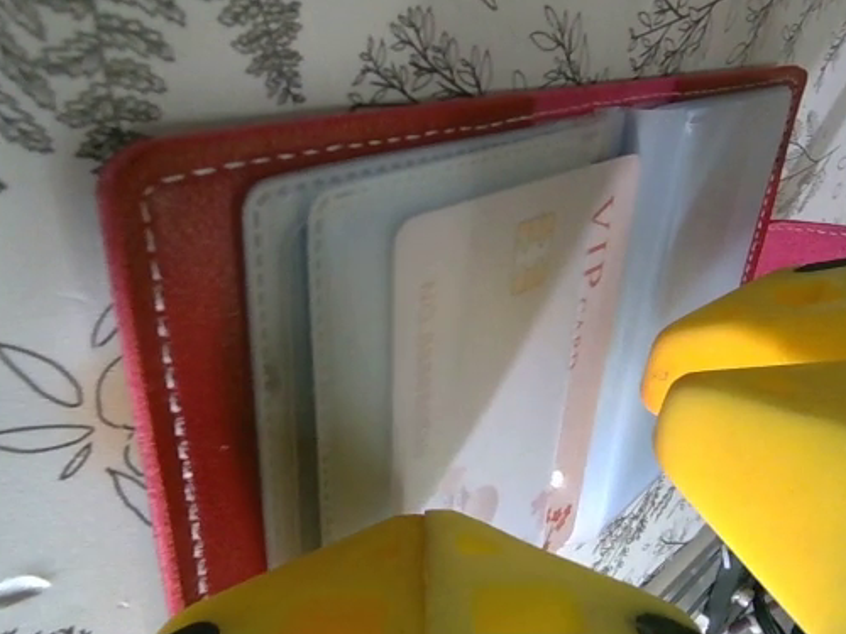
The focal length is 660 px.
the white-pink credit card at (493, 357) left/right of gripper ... Right.
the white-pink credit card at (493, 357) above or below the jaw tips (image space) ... Above.
